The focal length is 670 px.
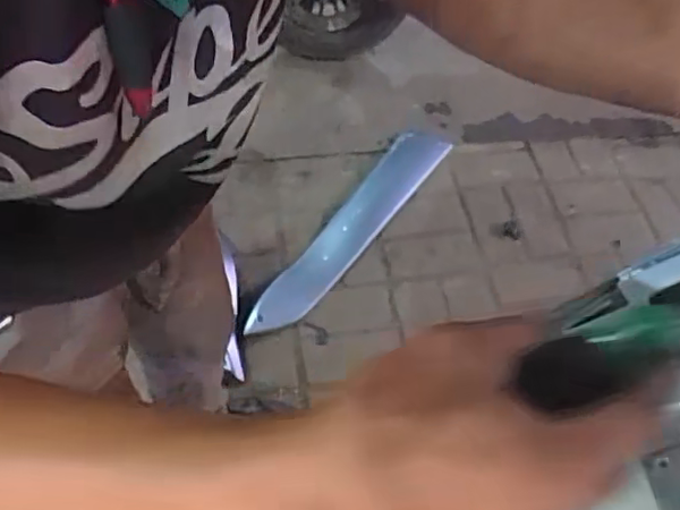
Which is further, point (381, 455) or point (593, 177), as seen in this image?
point (593, 177)

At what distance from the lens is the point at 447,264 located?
150.0 centimetres

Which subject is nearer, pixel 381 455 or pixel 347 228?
pixel 381 455

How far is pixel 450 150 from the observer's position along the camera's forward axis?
163.5 cm

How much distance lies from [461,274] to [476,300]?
6.9 centimetres

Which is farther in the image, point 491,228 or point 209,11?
point 491,228

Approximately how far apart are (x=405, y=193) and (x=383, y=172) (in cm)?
7.3

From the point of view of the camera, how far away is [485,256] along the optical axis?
151.0 cm

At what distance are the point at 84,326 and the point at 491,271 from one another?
109.9 cm

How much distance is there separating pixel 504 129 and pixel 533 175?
0.148m

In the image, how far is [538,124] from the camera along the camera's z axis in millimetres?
1687

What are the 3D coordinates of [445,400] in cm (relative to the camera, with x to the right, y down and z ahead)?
(3.3, 4.5, 21.0)

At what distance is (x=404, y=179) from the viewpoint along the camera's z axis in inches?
62.85

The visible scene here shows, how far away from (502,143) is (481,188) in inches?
5.49

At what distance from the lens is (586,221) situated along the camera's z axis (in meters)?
1.553

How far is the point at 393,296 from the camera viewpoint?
144.9cm

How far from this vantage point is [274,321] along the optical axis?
1.395 m

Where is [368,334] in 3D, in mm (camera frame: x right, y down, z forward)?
(60, 165, 1392)

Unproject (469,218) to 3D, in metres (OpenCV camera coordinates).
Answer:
(0.300, -0.085, 1.560)

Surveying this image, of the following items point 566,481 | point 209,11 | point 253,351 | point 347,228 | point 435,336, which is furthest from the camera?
point 347,228

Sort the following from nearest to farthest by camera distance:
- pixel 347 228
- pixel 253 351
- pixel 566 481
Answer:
pixel 566 481
pixel 253 351
pixel 347 228

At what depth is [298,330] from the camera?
54.60 inches

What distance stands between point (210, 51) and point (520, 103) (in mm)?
1554
